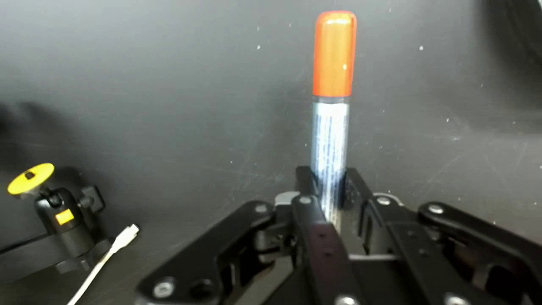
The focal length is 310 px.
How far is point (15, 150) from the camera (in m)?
0.28
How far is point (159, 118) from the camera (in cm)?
26.1
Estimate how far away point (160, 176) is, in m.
0.28
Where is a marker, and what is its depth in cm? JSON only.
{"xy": [335, 22], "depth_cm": 13.9}
